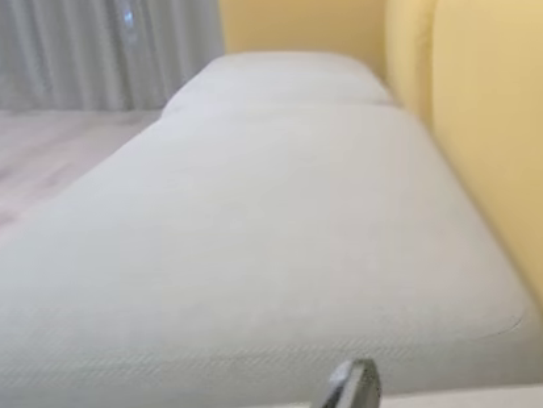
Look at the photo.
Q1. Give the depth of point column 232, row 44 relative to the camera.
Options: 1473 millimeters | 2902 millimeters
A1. 2902 millimeters

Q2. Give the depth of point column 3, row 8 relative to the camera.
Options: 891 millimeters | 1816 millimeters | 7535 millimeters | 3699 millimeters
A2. 3699 millimeters

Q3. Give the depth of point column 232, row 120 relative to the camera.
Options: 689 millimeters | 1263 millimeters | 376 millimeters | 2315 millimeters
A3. 1263 millimeters

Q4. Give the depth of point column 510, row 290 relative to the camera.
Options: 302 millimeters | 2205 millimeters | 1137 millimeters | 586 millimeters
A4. 586 millimeters

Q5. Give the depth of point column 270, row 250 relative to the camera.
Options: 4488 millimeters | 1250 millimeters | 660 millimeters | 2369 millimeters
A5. 660 millimeters

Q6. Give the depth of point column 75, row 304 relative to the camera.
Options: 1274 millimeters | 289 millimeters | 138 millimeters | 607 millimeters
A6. 607 millimeters

